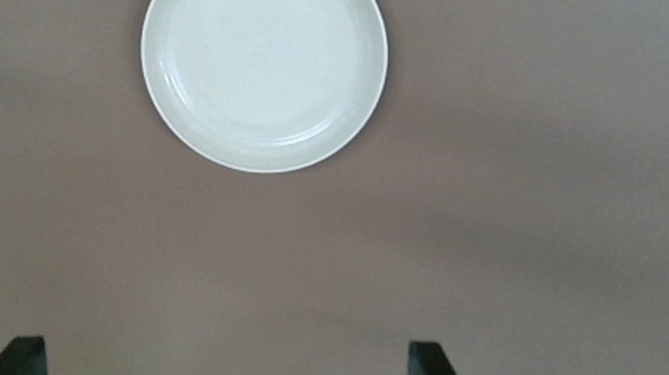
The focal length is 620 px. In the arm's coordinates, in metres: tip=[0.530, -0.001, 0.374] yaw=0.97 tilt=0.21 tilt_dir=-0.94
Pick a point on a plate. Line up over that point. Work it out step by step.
Plate: at (264, 35)
Spot straight below the gripper: (286, 66)
Gap right in the image ≈ -0.018 m
Gap up in the image ≈ 0.025 m
Image right, in the arm's axes = (cos(yaw), sin(yaw)) = (cos(0.97), sin(0.97)) = (0.565, 0.825)
Image up, in the arm's axes = (-sin(yaw), cos(yaw)) = (-0.825, 0.565)
Move = gap right × image right + gap up × image up = -0.018 × (0.565, 0.825) + 0.025 × (-0.825, 0.565) = (-0.031, -0.001) m
Target = tip + move = (0.530, -0.001) + (-0.031, -0.001) = (0.499, -0.002) m
Length of the move = √((-0.031)² + (-0.001)²) = 0.031 m
Lined up before the move (within 0.02 m)? 0.031 ≥ 0.02, so no
